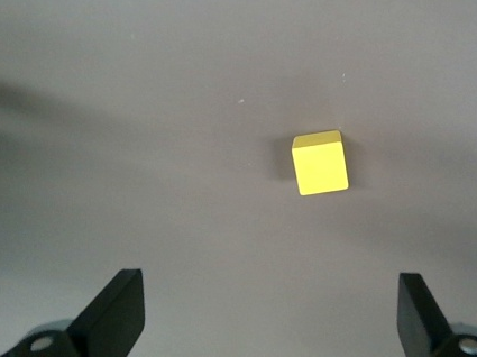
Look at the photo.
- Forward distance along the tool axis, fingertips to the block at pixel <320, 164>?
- roughly 265 mm
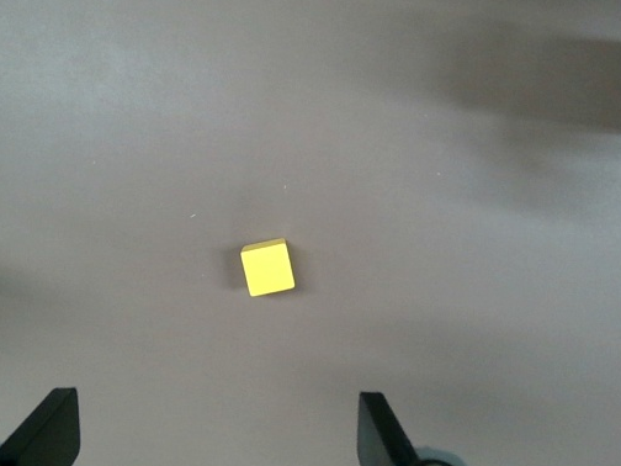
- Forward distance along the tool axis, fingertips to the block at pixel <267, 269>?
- roughly 347 mm
